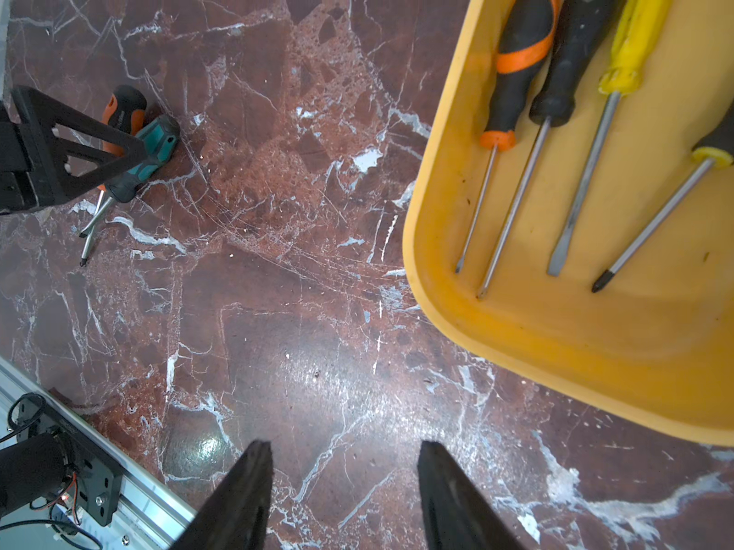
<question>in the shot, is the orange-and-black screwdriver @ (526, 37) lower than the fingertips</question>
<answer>no</answer>
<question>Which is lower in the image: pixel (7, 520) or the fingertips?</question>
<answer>pixel (7, 520)</answer>
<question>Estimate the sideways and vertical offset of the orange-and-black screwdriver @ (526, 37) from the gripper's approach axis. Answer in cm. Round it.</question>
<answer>right: 9, then up: 12</answer>
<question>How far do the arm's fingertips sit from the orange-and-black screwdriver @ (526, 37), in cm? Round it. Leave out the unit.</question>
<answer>20</answer>
